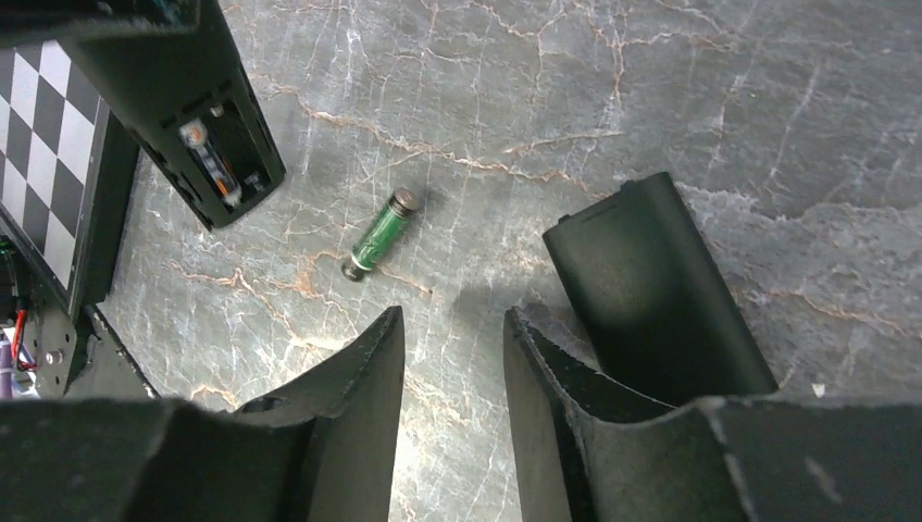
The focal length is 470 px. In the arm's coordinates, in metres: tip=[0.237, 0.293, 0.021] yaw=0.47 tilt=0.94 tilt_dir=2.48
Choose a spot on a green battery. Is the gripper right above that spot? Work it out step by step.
Green battery: pixel (382, 234)
Going straight down, the gripper lands at: (474, 308)
Offset right in the image ≈ -0.031 m
Offset up in the image ≈ 0.026 m
Image right, in the arm's axes = (cos(yaw), sin(yaw)) = (cos(0.47), sin(0.47)) = (0.892, 0.453)
Image up, in the arm's axes = (-sin(yaw), cos(yaw)) = (-0.453, 0.892)
Move = offset right × image right + offset up × image up = -0.031 × (0.892, 0.453) + 0.026 × (-0.453, 0.892) = (-0.039, 0.009) m
Goal = tip + move = (0.237, 0.293) + (-0.039, 0.009) = (0.198, 0.302) m
Distance to move = √((-0.039)² + 0.009²) = 0.040 m
Lined up (within 0.02 m)? 0.040 ≥ 0.02, so no
